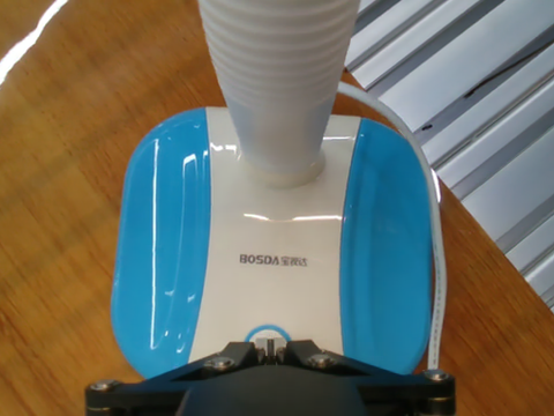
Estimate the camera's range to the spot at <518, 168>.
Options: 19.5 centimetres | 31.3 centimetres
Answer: 31.3 centimetres
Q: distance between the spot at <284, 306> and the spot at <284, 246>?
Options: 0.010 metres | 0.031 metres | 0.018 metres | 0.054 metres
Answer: 0.031 metres
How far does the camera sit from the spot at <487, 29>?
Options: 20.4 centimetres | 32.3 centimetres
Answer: 32.3 centimetres
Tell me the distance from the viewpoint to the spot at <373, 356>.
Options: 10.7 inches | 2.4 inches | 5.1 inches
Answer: 10.7 inches
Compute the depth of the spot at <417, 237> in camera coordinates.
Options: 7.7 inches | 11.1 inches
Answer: 11.1 inches
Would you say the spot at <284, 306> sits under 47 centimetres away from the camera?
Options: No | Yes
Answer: Yes
